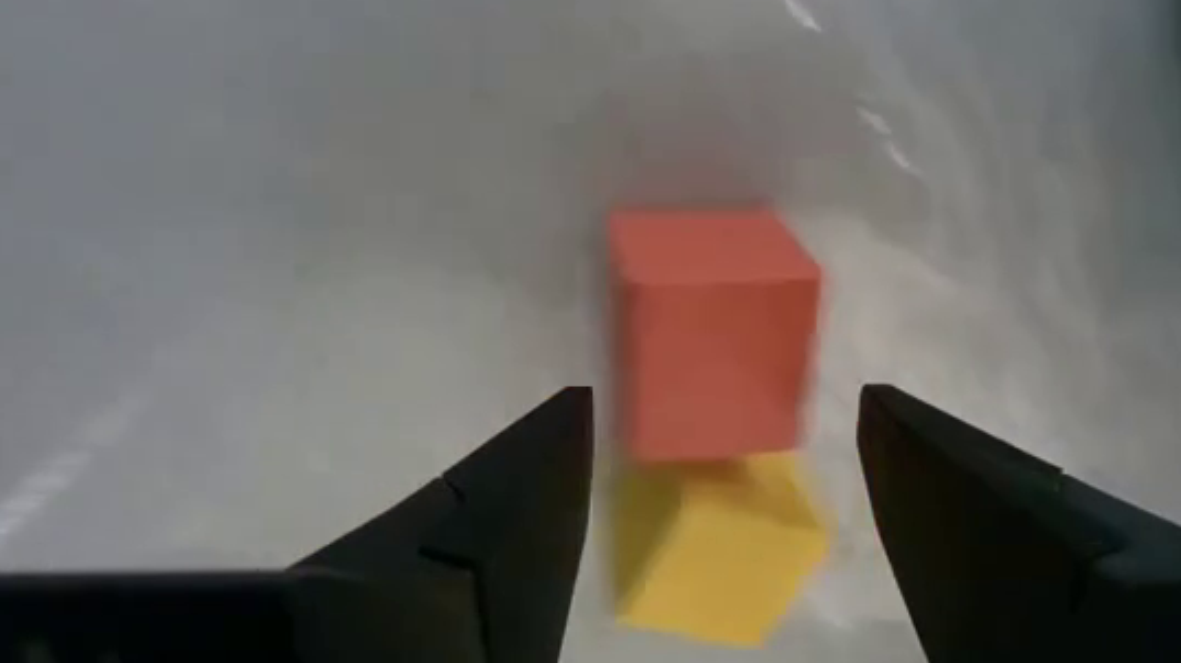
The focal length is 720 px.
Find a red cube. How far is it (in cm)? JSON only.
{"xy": [716, 275], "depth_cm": 9.9}
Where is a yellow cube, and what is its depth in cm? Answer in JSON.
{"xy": [716, 519], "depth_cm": 10.9}
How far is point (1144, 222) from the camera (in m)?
0.130
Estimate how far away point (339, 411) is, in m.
0.124
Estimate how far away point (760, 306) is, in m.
0.099
